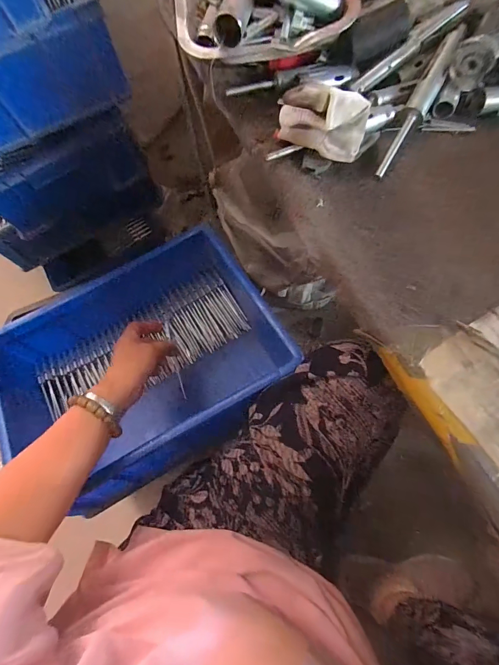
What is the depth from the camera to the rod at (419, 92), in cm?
35.8
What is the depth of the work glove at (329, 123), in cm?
33.7
